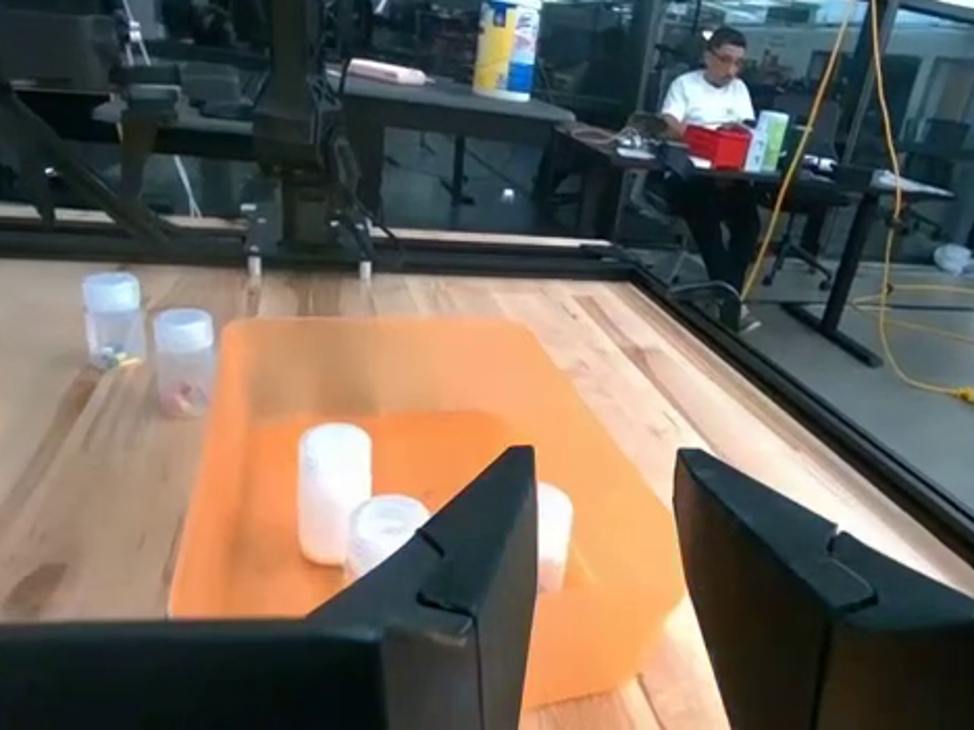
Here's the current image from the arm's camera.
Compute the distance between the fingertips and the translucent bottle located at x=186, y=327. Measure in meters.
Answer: ~0.373 m
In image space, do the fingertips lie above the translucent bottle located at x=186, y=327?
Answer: no
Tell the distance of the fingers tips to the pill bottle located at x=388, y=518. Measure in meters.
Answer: ~0.175 m
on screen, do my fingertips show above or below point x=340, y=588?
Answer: above
